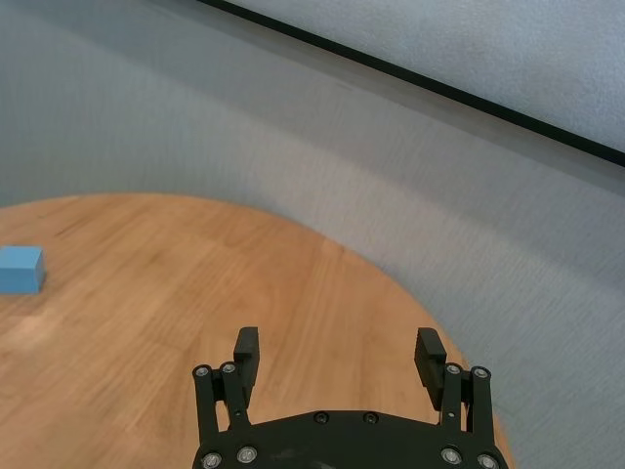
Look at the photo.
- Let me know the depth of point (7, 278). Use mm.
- Around 325 mm.
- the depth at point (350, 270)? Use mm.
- I'd estimate 512 mm.
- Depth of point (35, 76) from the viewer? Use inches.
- I'd estimate 28 in.
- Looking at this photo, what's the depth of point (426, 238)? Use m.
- Point (426, 238) sits about 0.50 m away.
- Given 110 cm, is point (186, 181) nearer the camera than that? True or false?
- true
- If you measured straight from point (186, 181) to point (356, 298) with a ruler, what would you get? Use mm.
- About 362 mm, straight-line.
